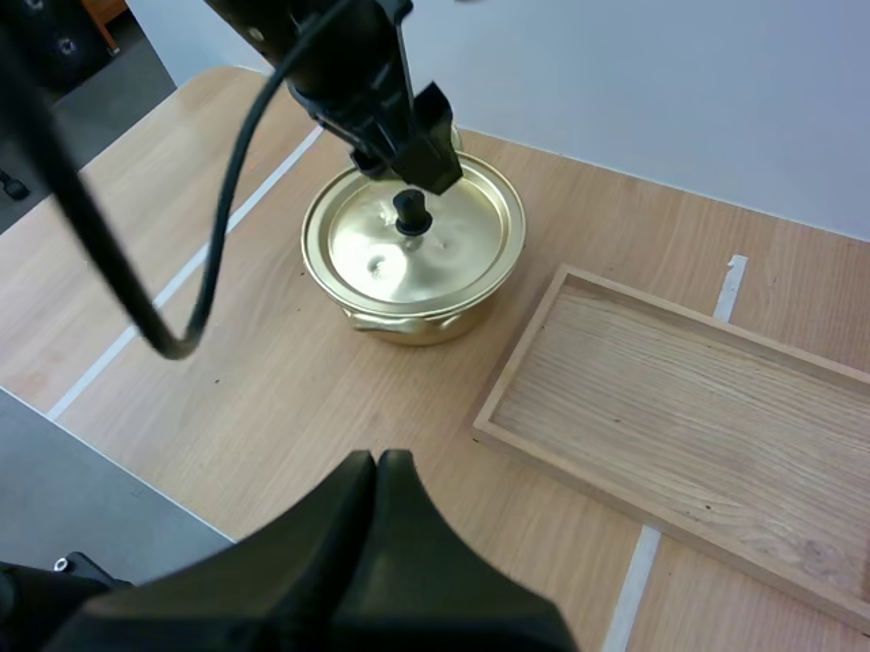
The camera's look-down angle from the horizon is 57°.
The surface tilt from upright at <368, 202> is 81°.
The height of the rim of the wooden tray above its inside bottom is 0.6 in.
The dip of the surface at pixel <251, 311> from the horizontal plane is 0°.
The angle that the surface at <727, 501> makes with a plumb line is 89°.
